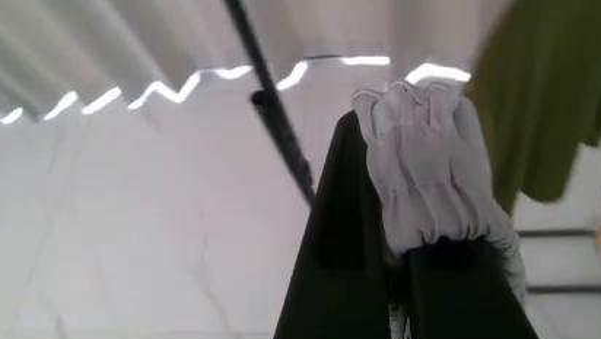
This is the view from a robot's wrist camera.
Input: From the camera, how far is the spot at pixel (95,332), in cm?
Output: 136.9cm
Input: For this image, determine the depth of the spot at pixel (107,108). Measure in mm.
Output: 1798mm
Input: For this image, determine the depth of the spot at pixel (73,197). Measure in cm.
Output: 161.9cm
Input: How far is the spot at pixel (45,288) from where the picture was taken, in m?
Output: 1.470m
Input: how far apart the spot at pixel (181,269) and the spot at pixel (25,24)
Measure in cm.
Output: 87.6cm
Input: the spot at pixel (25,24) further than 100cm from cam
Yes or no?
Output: yes
